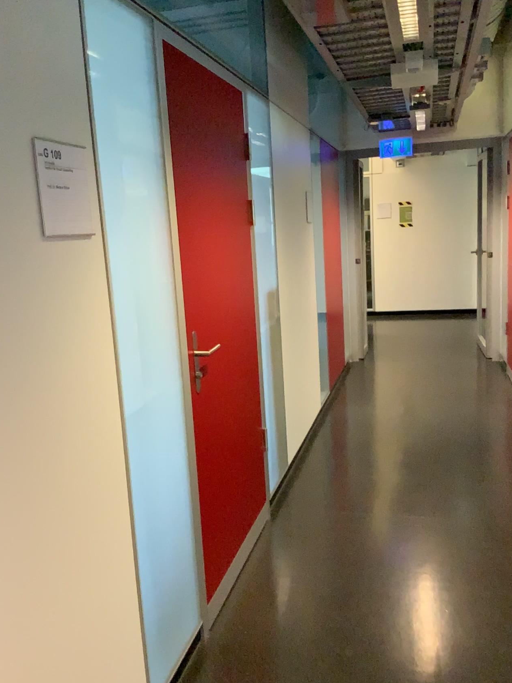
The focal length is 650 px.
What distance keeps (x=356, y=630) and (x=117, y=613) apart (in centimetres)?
105

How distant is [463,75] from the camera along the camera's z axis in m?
3.60

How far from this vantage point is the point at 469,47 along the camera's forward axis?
3.15 m

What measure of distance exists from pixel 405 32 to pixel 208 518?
208 centimetres

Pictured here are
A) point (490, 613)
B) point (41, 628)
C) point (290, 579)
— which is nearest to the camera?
point (41, 628)

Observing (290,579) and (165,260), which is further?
(290,579)

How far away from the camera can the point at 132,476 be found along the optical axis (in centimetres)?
183

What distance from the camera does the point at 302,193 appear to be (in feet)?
14.5

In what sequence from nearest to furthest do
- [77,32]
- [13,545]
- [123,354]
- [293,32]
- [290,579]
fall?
[13,545] < [77,32] < [123,354] < [290,579] < [293,32]

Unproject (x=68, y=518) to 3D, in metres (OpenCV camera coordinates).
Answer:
(-0.43, 0.41, 1.52)

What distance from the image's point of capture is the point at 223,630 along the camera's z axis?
2.44 m

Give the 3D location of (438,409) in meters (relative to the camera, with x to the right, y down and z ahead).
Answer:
(1.40, 0.52, 4.97)

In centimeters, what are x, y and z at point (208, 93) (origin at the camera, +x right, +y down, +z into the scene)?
(-19, -98, 256)

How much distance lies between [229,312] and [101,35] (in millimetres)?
1317

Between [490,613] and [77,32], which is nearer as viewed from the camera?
[77,32]

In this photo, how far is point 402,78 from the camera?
3.46 m

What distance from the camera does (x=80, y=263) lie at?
1585mm

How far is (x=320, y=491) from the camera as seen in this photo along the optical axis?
12.1 ft

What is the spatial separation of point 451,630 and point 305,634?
0.53 meters

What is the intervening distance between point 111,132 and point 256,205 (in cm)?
159

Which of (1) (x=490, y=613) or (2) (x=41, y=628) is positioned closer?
(2) (x=41, y=628)

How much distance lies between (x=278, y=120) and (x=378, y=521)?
223 cm

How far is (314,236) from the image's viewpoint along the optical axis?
4.92m
